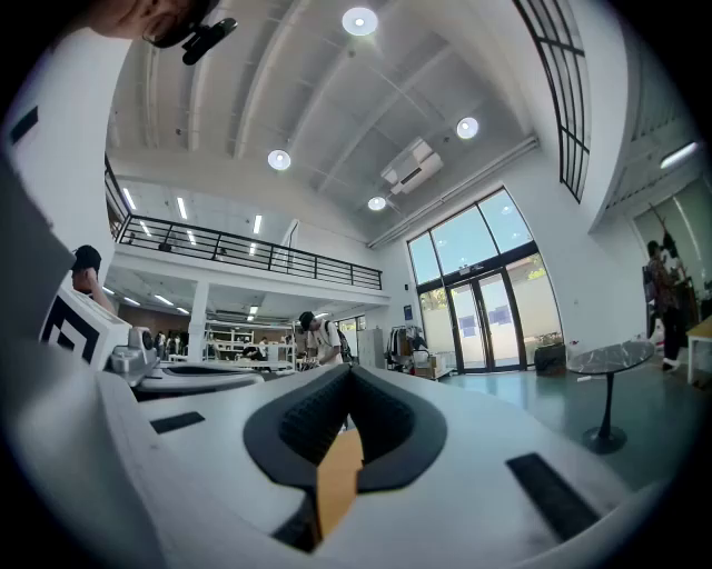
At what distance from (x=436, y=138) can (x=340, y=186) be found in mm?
2995

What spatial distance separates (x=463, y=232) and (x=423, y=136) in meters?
2.671

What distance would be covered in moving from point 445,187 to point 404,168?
4.488 ft

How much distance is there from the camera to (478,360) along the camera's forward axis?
125.18 inches

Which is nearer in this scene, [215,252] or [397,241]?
[215,252]

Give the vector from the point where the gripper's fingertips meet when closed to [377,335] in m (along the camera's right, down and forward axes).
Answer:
(0.879, 1.652, 5.255)

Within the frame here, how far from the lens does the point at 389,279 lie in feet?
18.379

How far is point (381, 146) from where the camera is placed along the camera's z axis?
3.572 metres

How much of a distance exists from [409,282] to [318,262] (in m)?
2.775

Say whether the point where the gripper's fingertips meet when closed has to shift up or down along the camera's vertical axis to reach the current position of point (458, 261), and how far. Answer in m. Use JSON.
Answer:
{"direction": "up", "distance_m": 0.627}

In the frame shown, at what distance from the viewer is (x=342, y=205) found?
5.549 metres

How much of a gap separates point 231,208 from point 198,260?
10.154 ft

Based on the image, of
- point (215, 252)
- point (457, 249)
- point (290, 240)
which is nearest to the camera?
point (215, 252)

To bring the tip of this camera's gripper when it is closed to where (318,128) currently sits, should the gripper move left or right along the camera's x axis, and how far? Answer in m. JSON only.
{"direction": "left", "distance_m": 0.772}

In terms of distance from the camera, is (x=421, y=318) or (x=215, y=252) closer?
(x=215, y=252)

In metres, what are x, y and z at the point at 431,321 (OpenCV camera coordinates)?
(2.245, 1.077, 4.395)

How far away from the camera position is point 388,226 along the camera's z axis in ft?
18.487

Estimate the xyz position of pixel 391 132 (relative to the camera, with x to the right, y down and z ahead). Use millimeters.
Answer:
(971, -3686, 3218)

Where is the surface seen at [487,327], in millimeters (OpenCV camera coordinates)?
(3144, 1009, 3173)

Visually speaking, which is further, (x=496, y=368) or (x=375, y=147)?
(x=375, y=147)

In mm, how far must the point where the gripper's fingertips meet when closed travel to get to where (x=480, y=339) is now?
4558

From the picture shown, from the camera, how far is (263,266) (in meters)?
4.177

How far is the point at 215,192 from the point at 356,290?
4637mm

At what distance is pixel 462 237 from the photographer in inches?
154.61

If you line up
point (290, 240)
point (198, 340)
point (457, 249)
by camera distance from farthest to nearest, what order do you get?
point (290, 240) > point (457, 249) > point (198, 340)

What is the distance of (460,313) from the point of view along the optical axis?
3.785m

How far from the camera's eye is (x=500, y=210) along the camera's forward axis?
3088 millimetres
